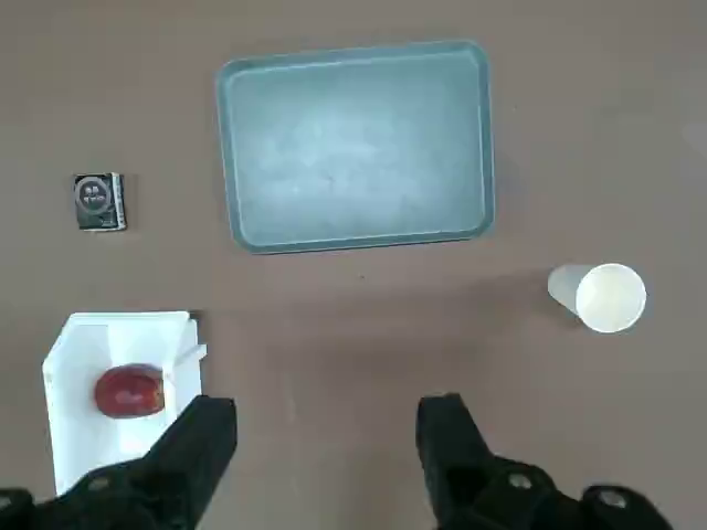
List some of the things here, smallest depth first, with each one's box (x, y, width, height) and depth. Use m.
white cup: [548, 263, 99, 70], 0.478 m
red fruit: [94, 364, 71, 54], 0.548 m
white plastic bin: [43, 311, 164, 184], 0.549 m
small black box: [74, 172, 53, 59], 0.555 m
blue-green tray: [217, 41, 277, 212], 0.559 m

